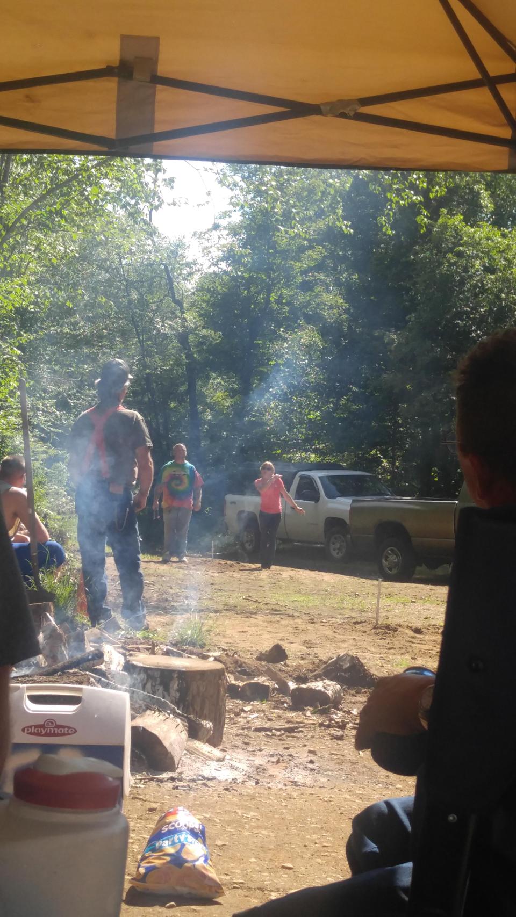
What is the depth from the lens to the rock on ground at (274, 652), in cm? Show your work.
Opposite edges: (255, 657), (288, 657)
Physical size across the line of sight ≈ 26.0 cm
Size in the image = 288 - 255 = 33 px
Focal length ≈ 880 px
Distance from the camera = focal length · physical size / size in the image = 880 · 26.0 / 33 = 693.3 cm
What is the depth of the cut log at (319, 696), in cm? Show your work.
Opposite edges: (289, 697), (342, 693)
Physical size across the line of sight ≈ 35.6 cm
Size in the image = √((342 - 289)² + (697 - 693)²) = 53 px
Distance from the camera = focal length · physical size / size in the image = 880 · 35.6 / 53 = 591.1 cm
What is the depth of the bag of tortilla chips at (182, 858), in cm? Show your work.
Opposite edges: (129, 885), (222, 886)
Physical size across the line of sight ≈ 30.3 cm
Size in the image = √((222 - 129)² + (886 - 885)²) = 93 px
Distance from the camera = focal length · physical size / size in the image = 880 · 30.3 / 93 = 286.7 cm
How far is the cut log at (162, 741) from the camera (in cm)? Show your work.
Opposite edges: (159, 711), (159, 773)
Physical size across the line of sight ≈ 30.3 cm
Size in the image = 773 - 711 = 62 px
Distance from the camera = focal length · physical size / size in the image = 880 · 30.3 / 62 = 430.1 cm
